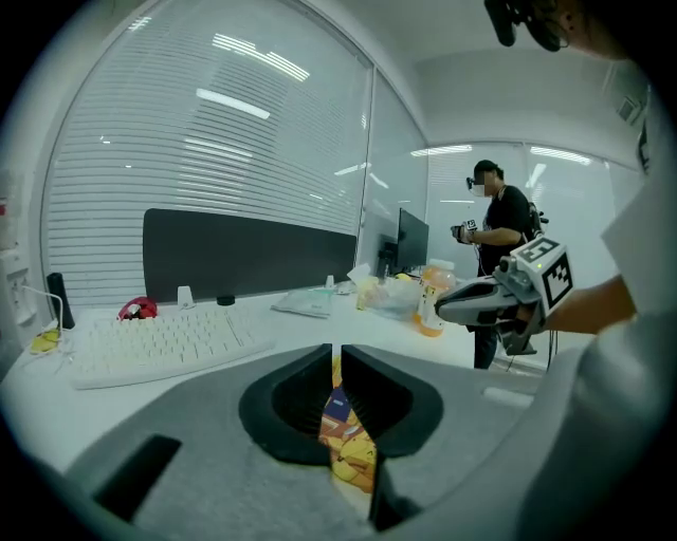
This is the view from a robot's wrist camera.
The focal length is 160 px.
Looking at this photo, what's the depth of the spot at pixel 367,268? Around 28.9 inches.
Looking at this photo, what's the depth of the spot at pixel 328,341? Around 12.7 inches.
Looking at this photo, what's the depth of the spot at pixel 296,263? Around 22.6 inches.
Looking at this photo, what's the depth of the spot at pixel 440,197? Around 62.8 inches.
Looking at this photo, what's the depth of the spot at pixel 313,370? Around 3.1 inches.
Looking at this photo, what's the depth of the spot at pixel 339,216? Around 29.0 inches.
